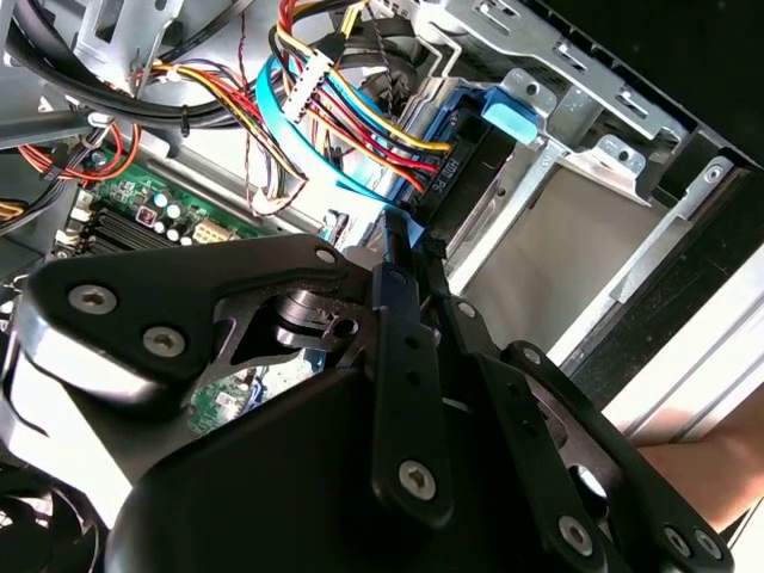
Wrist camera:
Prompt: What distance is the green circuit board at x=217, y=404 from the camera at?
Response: 361 mm

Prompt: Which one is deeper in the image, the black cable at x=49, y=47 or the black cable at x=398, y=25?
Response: the black cable at x=398, y=25

